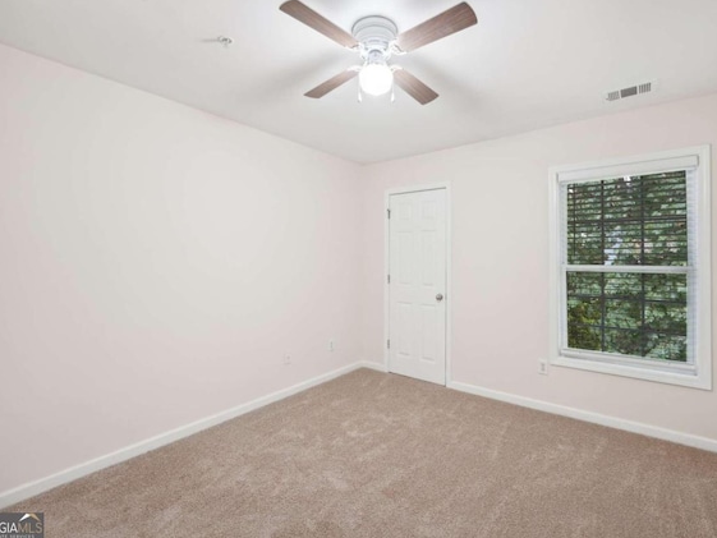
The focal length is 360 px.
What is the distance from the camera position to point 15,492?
2120 mm

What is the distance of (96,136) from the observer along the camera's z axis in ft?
7.97

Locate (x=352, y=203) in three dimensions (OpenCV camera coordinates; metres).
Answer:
(-0.07, -0.80, 4.46)

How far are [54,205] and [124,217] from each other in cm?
37

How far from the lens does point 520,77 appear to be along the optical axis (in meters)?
2.30

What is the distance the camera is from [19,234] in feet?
7.10

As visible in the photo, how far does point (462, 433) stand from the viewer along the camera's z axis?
9.29 ft

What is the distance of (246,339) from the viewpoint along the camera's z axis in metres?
3.32

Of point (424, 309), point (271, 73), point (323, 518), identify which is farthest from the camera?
point (424, 309)

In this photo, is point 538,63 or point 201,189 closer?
point 538,63

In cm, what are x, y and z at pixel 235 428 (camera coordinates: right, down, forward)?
(-98, 128, 298)

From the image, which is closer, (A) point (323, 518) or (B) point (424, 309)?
(A) point (323, 518)

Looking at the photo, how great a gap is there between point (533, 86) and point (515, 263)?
1.57 meters

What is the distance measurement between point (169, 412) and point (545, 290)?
3.25 m

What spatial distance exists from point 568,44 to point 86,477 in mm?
3820

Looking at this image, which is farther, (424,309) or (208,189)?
(424,309)

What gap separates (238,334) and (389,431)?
60.3 inches

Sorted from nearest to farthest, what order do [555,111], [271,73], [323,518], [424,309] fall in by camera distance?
[323,518] → [271,73] → [555,111] → [424,309]

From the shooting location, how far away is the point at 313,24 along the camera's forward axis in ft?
5.03

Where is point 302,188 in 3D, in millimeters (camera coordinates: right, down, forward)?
(-581, -839, 3827)

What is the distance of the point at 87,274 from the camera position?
7.89ft

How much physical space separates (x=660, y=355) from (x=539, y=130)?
2.14 meters

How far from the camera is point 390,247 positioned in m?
4.38
